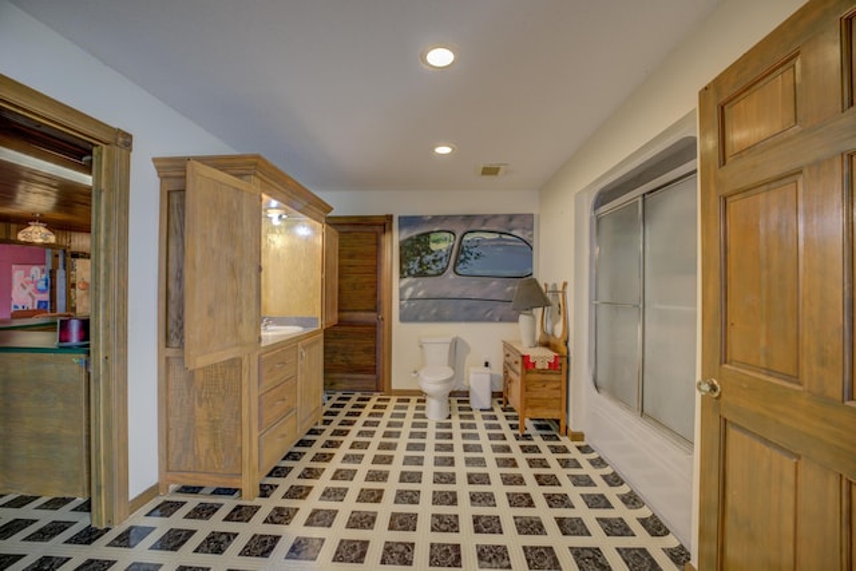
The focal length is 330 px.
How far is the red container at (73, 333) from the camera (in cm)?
193.6
